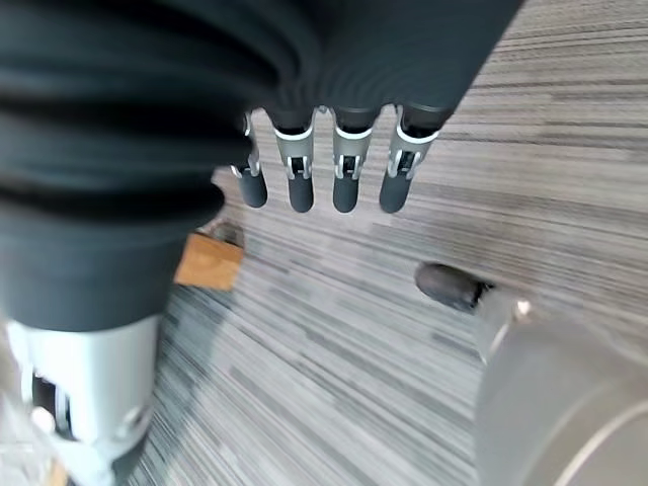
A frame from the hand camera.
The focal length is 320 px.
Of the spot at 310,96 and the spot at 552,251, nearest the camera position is the spot at 310,96.
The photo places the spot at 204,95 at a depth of 2.6 inches.
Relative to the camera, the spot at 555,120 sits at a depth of 20.8 inches.
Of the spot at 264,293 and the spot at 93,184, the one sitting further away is the spot at 264,293.
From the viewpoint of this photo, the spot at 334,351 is 27.4 inches away.
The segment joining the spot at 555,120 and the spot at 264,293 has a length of 26.9 inches.
